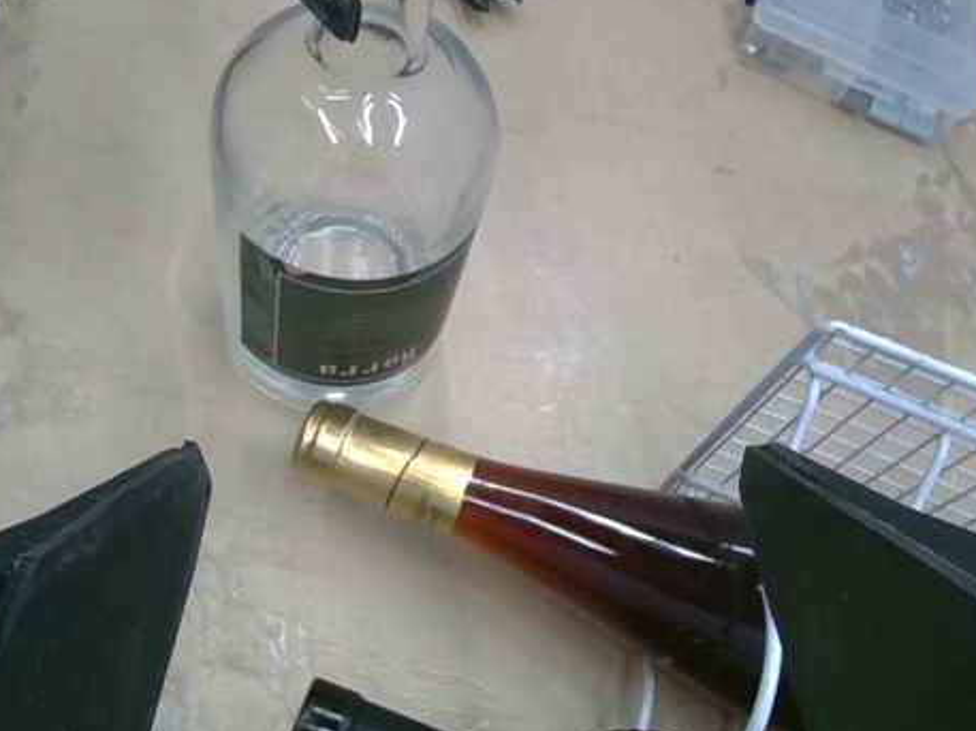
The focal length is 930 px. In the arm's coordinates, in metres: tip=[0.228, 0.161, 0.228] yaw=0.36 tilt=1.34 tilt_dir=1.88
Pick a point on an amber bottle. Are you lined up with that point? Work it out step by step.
Amber bottle: pixel (571, 537)
Where the gripper would land, going straight down: (346, 691)
Error right in the picture ≈ 0.068 m
Error up in the picture ≈ 0.042 m
Picture right, in the arm's axes = (cos(yaw), sin(yaw)) = (cos(0.36), sin(0.36)) = (0.936, 0.352)
Picture up, in the arm's axes = (-sin(yaw), cos(yaw)) = (-0.352, 0.936)
Move = error right × picture right + error up × picture up = 0.068 × (0.936, 0.352) + 0.042 × (-0.352, 0.936) = (0.049, 0.063) m
Goal = tip + move = (0.228, 0.161) + (0.049, 0.063) = (0.277, 0.224) m
Length of the move = √(0.049² + 0.063²) = 0.080 m
Lined up (within 0.02 m)? 0.080 ≥ 0.02, so no
